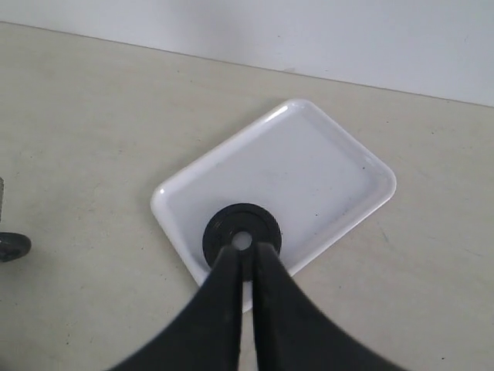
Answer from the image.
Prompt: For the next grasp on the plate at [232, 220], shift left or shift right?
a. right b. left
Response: b. left

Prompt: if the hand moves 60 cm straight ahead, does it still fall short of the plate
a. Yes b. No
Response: b. No

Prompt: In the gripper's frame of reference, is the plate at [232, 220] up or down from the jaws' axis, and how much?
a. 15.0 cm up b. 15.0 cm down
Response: b. 15.0 cm down

